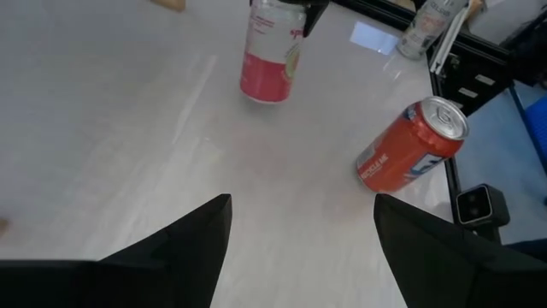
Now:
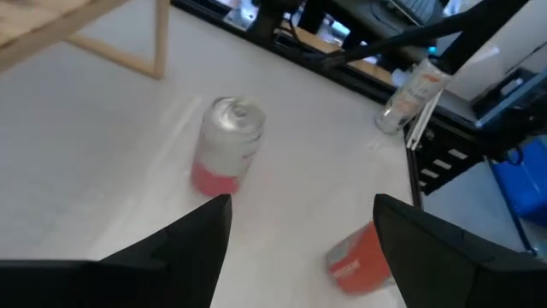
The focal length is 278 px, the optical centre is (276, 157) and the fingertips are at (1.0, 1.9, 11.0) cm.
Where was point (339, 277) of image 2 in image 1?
[367, 177]
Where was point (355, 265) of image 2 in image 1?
[383, 160]
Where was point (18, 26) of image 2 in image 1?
out of view
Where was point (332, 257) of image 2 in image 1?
[360, 160]
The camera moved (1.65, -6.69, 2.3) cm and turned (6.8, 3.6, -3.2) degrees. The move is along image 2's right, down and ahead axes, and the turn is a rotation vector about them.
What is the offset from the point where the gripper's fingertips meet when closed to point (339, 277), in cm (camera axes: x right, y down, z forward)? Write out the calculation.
Match in image 1: (367, 177)
Lens distortion: small
With the camera's turn undone = (367, 177) rotated by (-6.8, -3.6, 3.2) degrees = (347, 215)
Shift in y = 215 - 277 = -62 px
Pixels from centre = 215 - 157 = 58 px
Depth = (focal length * move down - pixels from centre * move ahead) / shift = (278 * (-6.69) - 58 * 2.3) / (-62) = (-1859.82 - 133.4) / (-62) = -1993.22 / (-62) = 32.1 cm
Right of the camera ≈ 7.4 cm
Down from the camera ≈ 14.0 cm
From the fingertips = (right, down, depth) - fingertips = (7.4, 14.0, 32.1) - (1.0, 1.9, 11.0) = (6.4, 12.1, 21.1) cm
Is that point where the fingertips would close? no
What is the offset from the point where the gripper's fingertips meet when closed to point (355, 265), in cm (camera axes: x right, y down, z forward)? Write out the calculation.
Match in image 1: (383, 160)
Lens distortion: small
With the camera's turn undone = (383, 160) rotated by (-6.8, -3.6, 3.2) degrees = (363, 198)
Shift in y = 198 - 265 = -67 px
Pixels from centre = 198 - 157 = 41 px
Depth = (focal length * move down - pixels from centre * move ahead) / shift = (278 * (-6.69) - 41 * 2.3) / (-67) = (-1859.82 - 94.3) / (-67) = -1954.12 / (-67) = 29.2 cm
Right of the camera ≈ 8.4 cm
Down from the camera ≈ 11.5 cm
From the fingertips = (right, down, depth) - fingertips = (8.4, 11.5, 29.2) - (1.0, 1.9, 11.0) = (7.4, 9.6, 18.2) cm
Is that point where the fingertips would close? no
